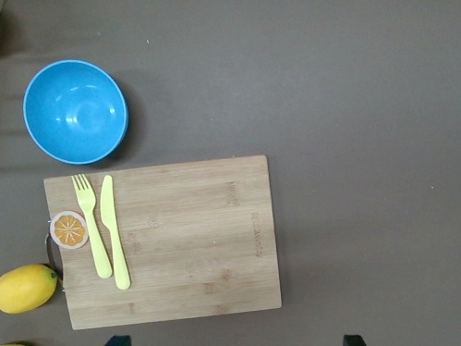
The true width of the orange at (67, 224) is 5.4 centimeters.
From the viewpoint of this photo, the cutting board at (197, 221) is 53.7 centimeters away.
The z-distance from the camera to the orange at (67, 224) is 52.9 centimeters.
